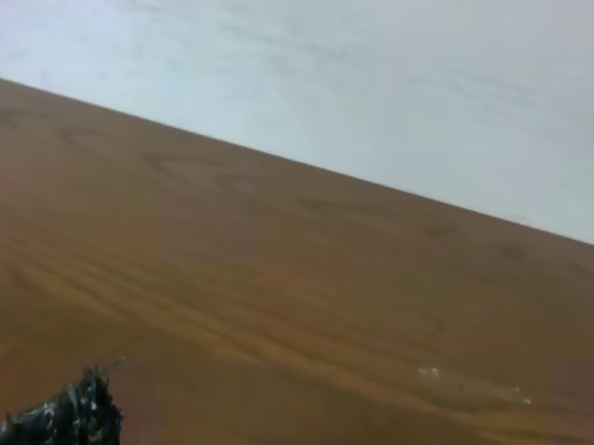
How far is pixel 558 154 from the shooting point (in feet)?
1.764

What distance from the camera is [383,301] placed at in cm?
41.0

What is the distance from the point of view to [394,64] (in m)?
0.555

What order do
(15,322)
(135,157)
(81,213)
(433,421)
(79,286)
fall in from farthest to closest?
(135,157), (81,213), (79,286), (15,322), (433,421)

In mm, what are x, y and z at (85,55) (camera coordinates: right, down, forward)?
(-268, -214, 672)

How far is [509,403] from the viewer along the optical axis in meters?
0.326

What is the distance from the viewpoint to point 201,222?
1.578ft

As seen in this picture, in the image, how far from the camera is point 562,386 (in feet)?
1.135

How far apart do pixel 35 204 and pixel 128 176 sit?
98 millimetres

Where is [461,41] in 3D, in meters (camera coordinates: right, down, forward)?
(0.179, -0.196, 0.524)

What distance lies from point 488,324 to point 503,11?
32.8 centimetres

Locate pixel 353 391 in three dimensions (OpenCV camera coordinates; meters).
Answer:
(0.038, 0.112, 0.321)

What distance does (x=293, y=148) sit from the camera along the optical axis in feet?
2.088

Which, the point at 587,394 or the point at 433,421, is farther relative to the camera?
the point at 587,394

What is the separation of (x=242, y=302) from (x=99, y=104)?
17.38 inches

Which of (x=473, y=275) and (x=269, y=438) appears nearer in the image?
(x=269, y=438)

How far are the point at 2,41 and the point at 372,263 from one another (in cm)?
58.9

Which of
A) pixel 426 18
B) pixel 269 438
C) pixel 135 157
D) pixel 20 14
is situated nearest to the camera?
pixel 269 438

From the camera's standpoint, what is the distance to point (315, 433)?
28.9 cm

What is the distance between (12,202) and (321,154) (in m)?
0.333

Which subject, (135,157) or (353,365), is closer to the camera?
(353,365)

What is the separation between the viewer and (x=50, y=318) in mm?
346

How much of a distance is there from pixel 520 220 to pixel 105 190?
1.537 ft
